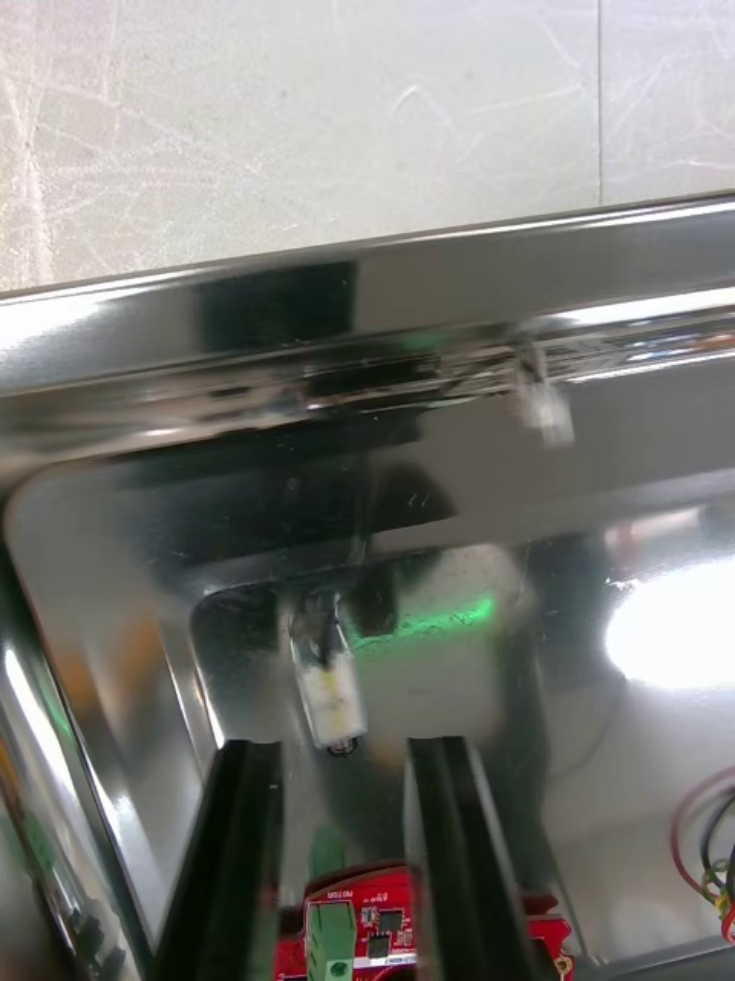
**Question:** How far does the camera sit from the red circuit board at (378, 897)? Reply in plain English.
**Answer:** I'd say 0.144 m.

